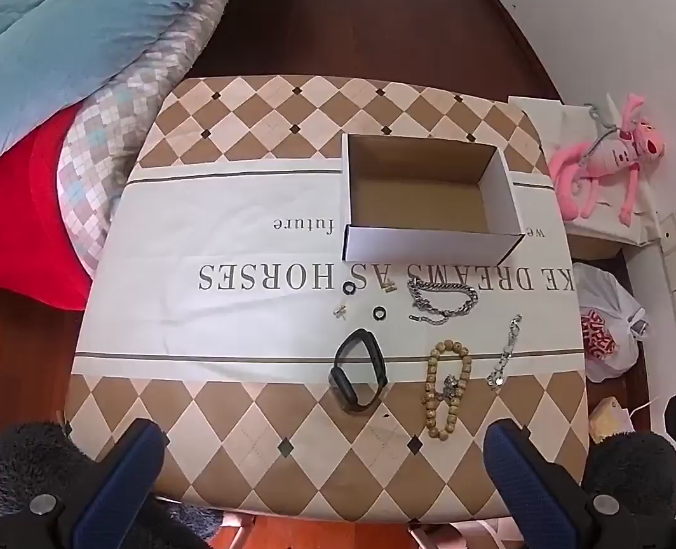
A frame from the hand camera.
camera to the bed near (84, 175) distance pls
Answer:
440 millimetres.
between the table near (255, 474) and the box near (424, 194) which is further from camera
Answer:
The box.
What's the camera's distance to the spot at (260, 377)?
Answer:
359 millimetres.
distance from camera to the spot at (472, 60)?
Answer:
1334 millimetres.
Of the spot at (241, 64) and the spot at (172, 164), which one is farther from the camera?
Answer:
The spot at (241, 64).
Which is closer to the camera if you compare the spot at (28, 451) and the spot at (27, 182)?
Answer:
The spot at (28, 451).
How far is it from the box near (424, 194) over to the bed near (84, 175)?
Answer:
449 millimetres.
